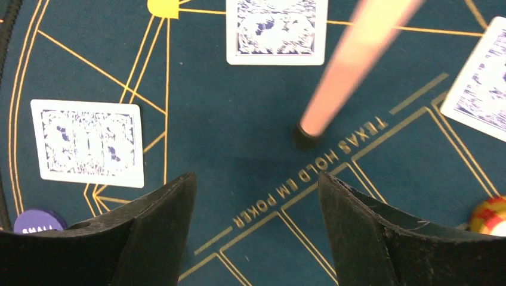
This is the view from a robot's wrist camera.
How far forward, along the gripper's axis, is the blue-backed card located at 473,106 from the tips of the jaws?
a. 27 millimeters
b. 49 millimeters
b.
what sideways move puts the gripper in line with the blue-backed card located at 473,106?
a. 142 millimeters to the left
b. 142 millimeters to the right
b.
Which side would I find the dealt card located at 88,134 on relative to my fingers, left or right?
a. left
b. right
a.
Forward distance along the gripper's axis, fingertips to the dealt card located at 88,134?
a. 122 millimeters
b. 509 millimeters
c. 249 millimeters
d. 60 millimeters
d.
